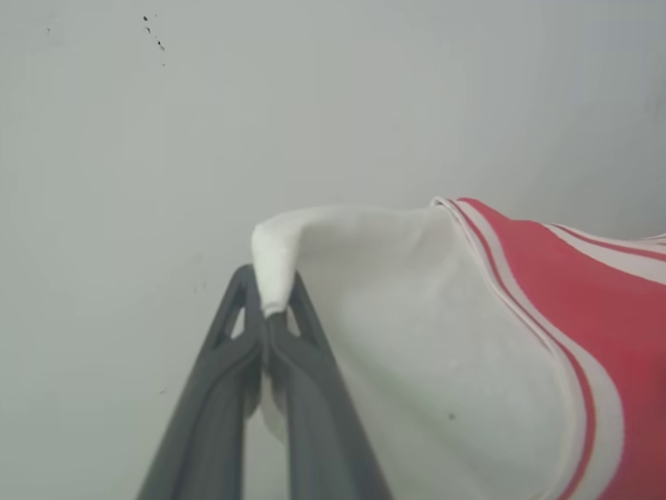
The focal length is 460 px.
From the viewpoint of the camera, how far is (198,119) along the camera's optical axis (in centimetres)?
45.9

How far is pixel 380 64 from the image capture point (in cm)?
50.6

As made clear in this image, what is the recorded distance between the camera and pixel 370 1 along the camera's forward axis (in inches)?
18.93

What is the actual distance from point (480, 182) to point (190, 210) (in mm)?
359

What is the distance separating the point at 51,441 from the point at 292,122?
0.471 metres

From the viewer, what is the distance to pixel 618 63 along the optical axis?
0.609m

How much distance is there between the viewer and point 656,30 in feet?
2.014

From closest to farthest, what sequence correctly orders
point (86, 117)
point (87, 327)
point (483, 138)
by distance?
point (86, 117), point (87, 327), point (483, 138)

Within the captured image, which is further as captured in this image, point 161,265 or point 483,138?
point 483,138

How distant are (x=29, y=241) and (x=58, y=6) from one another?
23.1cm

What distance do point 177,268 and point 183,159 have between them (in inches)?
4.82

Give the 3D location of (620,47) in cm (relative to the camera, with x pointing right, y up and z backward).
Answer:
(36.2, 25.7, -60.3)

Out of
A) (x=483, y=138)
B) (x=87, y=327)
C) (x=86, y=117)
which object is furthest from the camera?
(x=483, y=138)

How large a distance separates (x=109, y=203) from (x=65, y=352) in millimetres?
182

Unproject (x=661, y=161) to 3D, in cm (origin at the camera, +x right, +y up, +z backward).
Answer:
(46.2, 12.6, -68.2)

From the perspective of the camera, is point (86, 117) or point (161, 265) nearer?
point (86, 117)

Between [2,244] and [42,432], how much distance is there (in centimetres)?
23.4

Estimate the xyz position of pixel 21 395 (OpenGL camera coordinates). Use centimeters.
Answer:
(-35.6, -16.7, -47.8)

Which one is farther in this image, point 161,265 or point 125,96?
point 161,265

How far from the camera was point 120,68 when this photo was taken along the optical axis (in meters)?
0.418

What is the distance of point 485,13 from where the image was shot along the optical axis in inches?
20.78

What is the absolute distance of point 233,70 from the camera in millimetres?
456

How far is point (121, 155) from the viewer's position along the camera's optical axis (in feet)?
1.455
